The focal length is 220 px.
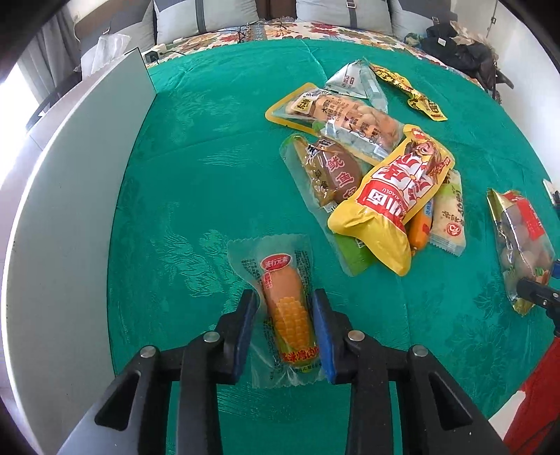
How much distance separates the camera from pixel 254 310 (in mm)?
103

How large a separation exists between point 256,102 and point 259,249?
0.184 m

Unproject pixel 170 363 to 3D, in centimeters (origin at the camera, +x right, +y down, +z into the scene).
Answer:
(-4.2, 4.6, 6.4)

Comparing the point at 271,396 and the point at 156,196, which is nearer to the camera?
the point at 271,396

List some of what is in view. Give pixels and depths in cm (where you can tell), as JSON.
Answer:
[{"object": "brown squid packet", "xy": [333, 168], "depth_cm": 14.5}, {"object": "pale bar packet", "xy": [450, 217], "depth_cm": 13.8}, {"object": "green tabletop", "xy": [196, 182], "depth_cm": 17.1}, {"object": "clear-wrapped corn sausage packet", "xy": [289, 312]}, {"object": "yellow-and-red bag", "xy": [392, 196], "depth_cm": 12.3}]

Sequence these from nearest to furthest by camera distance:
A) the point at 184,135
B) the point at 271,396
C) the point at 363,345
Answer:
1. the point at 363,345
2. the point at 271,396
3. the point at 184,135

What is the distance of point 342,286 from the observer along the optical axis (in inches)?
5.39

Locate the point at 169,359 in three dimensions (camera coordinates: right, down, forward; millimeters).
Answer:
(-44, 46, 65)

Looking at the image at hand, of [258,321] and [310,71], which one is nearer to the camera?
[258,321]

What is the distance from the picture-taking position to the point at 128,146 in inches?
7.41

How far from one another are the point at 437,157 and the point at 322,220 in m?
0.121

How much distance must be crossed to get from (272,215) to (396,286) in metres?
0.104

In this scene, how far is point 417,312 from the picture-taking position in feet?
0.417

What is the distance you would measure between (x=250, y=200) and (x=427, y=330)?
0.550 feet

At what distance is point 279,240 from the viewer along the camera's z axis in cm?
14.8

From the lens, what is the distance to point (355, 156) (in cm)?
16.9

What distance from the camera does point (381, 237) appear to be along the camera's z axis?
0.123 m

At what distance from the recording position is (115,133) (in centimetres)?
15.8
